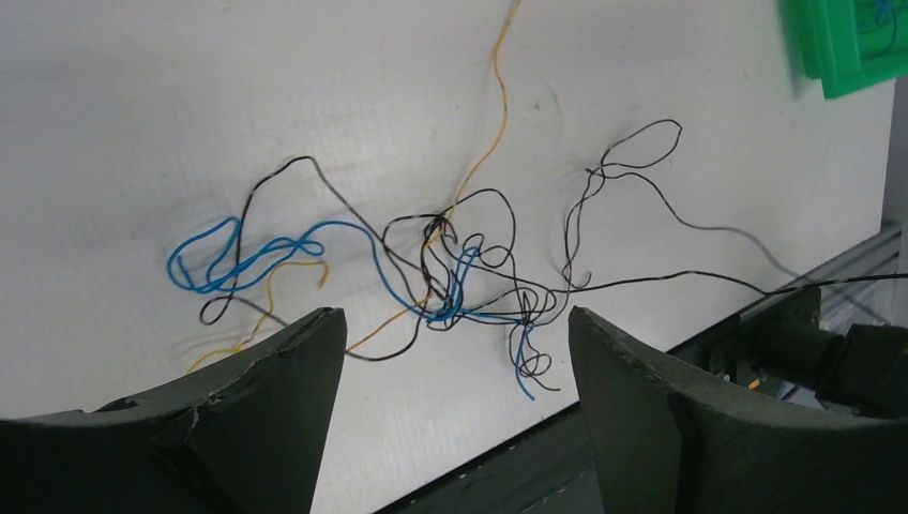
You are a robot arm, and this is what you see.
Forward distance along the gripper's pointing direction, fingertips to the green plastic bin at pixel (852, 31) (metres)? 0.307 metres
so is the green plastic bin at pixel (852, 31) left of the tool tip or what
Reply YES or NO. NO
